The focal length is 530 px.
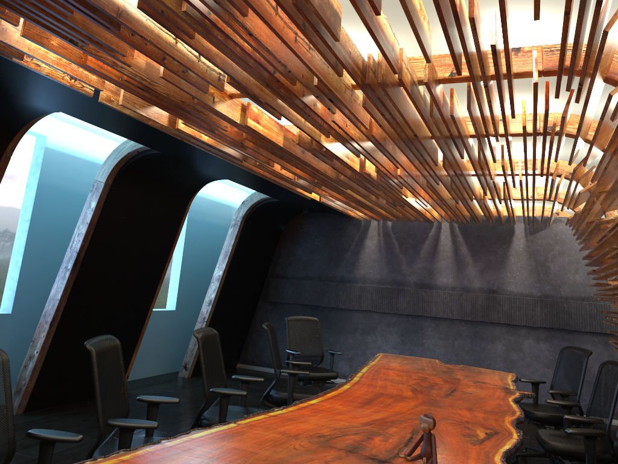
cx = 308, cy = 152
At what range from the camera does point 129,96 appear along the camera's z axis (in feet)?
13.8

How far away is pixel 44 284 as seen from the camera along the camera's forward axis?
6864 millimetres

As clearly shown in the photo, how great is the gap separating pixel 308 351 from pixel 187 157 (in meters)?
3.18

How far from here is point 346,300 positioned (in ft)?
32.2

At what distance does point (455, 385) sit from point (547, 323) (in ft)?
13.4

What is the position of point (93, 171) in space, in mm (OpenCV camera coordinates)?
(-3126, 272, 7689)

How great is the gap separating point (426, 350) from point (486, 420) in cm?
555

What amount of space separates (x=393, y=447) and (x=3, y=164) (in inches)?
170

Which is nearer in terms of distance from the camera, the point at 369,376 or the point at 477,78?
the point at 477,78

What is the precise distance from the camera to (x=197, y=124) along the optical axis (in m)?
4.49

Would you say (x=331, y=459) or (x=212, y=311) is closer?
(x=331, y=459)

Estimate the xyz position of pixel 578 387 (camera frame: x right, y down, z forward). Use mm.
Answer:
(2827, 2463, 5552)

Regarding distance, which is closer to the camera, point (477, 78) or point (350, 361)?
point (477, 78)

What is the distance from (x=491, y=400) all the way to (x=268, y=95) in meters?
3.27

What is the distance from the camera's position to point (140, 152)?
633 cm

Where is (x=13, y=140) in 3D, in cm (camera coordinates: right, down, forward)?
(-285, -12, 511)

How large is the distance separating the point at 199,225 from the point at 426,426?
786 centimetres

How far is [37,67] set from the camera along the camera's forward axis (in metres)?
3.58

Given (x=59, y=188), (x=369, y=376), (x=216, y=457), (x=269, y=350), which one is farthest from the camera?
(x=269, y=350)

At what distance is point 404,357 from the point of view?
23.5ft

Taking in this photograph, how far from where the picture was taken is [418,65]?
12.1 feet

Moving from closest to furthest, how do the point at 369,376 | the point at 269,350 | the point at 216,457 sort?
the point at 216,457, the point at 369,376, the point at 269,350

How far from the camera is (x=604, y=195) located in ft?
15.6
